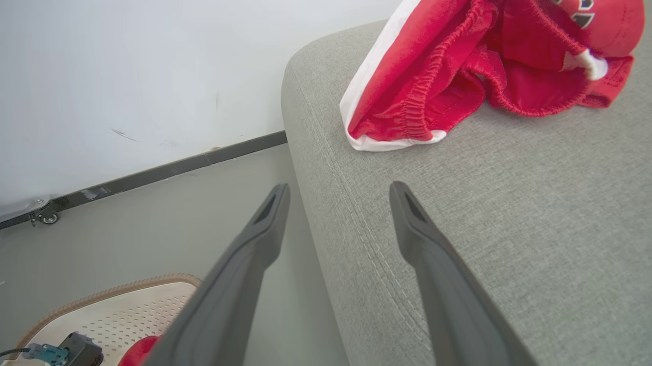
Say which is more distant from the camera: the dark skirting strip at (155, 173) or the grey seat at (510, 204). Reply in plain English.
Comparing the dark skirting strip at (155, 173) with the grey seat at (510, 204), the object at greater depth is the dark skirting strip.
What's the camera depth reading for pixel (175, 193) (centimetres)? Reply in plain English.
Relative to the camera, pixel (175, 193) sits at a depth of 76.4 centimeters.
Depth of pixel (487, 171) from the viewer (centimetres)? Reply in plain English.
The estimated depth of pixel (487, 171) from the camera is 17.6 centimeters.
